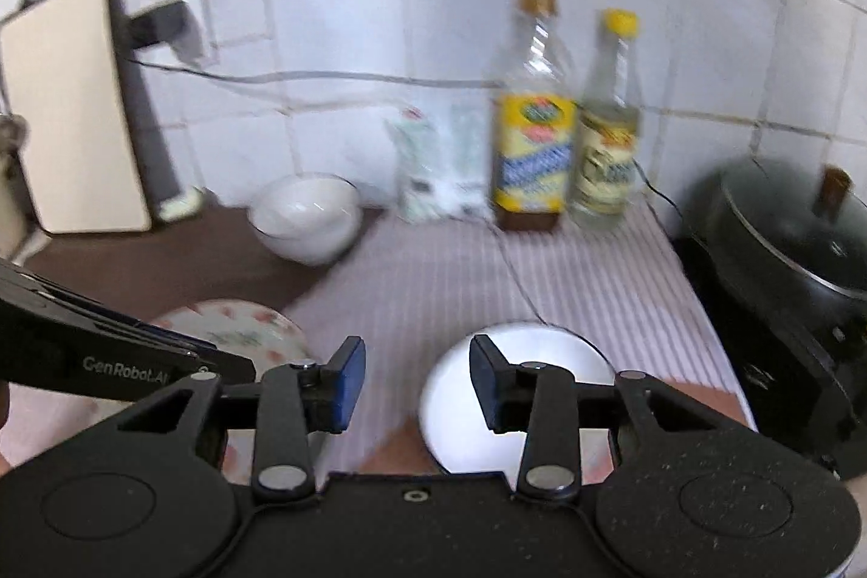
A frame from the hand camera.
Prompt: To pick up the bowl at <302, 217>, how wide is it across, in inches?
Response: Probably around 5 in.

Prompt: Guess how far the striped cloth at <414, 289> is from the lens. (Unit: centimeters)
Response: About 45 cm.

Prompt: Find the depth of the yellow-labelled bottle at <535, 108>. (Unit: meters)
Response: Roughly 0.42 m from the viewpoint.

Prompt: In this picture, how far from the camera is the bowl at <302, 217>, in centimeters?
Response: The camera is 52 cm from the bowl at <302, 217>.

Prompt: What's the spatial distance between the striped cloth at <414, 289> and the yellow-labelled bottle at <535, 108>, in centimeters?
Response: Best guess: 22 cm.

